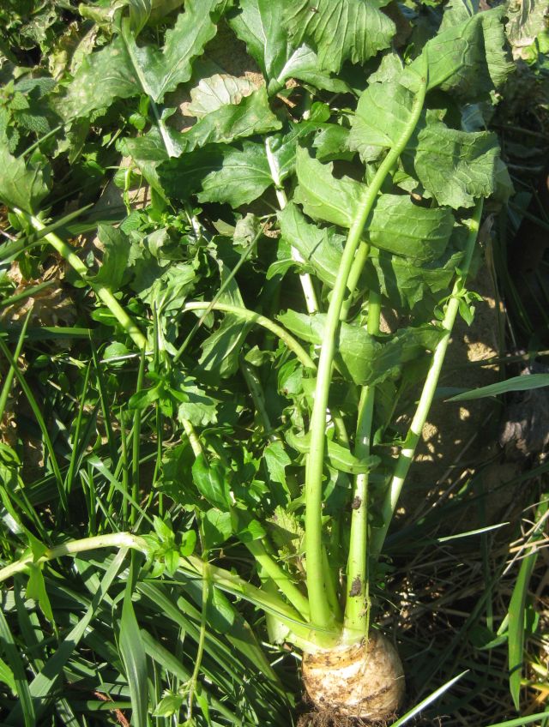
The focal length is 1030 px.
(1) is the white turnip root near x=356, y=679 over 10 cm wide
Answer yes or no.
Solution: No.
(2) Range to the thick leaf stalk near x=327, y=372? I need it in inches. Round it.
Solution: The depth is 27 in.
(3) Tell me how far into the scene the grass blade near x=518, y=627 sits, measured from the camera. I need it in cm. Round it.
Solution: Its depth is about 75 cm.
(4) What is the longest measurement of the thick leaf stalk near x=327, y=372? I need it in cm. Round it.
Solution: It's 38 cm long.
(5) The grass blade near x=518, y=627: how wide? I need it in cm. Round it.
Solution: Something like 1 cm.
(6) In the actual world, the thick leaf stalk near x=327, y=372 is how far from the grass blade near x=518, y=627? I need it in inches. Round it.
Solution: It's about 10 in.
